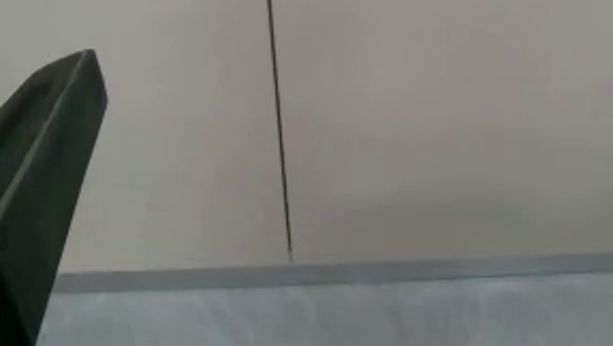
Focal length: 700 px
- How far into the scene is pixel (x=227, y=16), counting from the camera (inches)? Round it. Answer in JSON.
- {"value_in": 20}
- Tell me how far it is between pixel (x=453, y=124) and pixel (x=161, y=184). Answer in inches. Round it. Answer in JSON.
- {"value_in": 11}
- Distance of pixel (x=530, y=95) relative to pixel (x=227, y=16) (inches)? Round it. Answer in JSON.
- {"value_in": 11}
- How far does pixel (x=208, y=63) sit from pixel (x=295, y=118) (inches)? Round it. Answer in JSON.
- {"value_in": 4}
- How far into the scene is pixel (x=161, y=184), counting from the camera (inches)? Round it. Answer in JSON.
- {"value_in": 25}
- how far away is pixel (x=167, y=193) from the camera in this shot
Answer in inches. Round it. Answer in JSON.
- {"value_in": 26}
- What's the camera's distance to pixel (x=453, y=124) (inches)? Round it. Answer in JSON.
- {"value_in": 24}
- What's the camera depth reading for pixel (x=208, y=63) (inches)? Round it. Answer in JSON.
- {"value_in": 22}
